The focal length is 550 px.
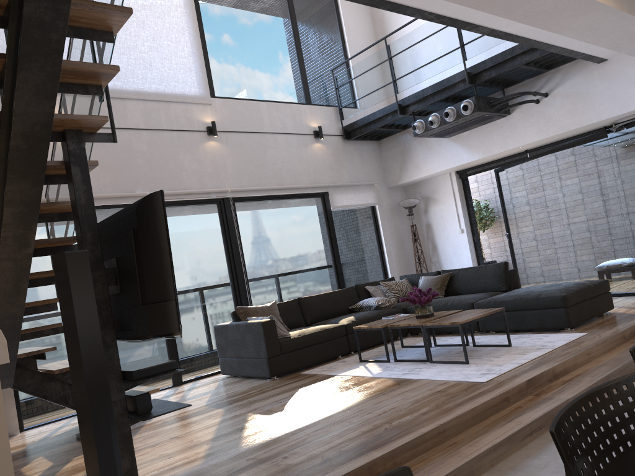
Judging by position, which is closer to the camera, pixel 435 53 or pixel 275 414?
pixel 275 414

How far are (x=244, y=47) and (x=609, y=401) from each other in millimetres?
6901

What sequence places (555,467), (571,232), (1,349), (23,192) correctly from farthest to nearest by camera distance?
1. (571,232)
2. (23,192)
3. (555,467)
4. (1,349)

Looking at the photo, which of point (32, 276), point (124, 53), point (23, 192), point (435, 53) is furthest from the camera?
point (435, 53)

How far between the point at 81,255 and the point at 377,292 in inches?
212

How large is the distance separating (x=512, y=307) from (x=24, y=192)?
446 centimetres

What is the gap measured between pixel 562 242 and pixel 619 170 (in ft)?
4.26

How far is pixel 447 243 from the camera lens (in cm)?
831

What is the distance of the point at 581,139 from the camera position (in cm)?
673

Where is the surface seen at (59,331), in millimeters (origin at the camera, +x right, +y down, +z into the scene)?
(-2079, 690, 4438)

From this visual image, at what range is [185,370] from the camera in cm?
312

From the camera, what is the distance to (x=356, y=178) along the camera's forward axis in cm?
818

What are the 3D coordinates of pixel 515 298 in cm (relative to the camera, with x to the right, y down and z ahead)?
(199, 52, 551)

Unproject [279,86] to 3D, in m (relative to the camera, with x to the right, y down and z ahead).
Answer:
(-0.52, -2.21, 7.59)

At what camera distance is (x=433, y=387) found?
3944mm

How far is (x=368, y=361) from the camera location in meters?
5.35

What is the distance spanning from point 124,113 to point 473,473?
5098mm

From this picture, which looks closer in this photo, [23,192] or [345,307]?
[23,192]

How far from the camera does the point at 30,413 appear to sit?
5101 mm

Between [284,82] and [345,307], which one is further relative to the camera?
[284,82]

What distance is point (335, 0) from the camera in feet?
28.0

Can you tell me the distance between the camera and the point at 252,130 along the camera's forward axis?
710 centimetres

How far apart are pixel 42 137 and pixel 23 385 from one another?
110 inches
